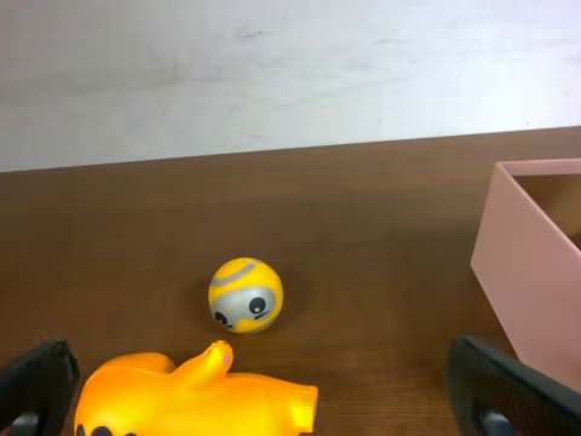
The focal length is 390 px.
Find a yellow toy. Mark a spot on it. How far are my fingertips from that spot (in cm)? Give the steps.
Where the fingertips would meet: at (259, 358), depth ≈ 9.5 cm
Yellow toy: at (144, 400), depth ≈ 21.3 cm
Forward = object depth - fingertip depth = 21.3 - 9.5 = 11.8 cm
Right of the fingertips ≈ -6.4 cm
Down from the fingertips ≈ 6.5 cm
Total distance = sqrt(forward^2 + right^2 + down^2) = sqrt(11.8^2 + (-6.4)^2 + 6.5^2) = 14.9 cm
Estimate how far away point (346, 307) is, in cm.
33.0
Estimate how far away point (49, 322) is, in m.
0.35
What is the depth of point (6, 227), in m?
0.50
